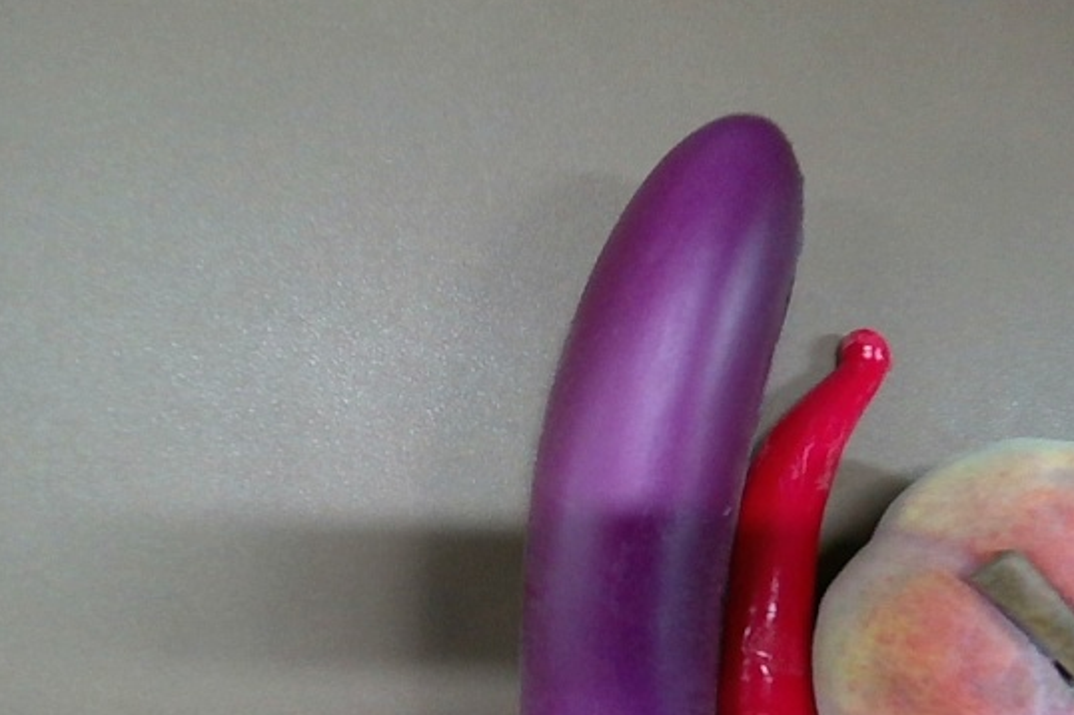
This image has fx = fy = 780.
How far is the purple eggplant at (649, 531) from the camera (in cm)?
13.5
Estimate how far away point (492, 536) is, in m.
0.171
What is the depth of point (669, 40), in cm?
17.3
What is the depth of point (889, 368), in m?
0.175
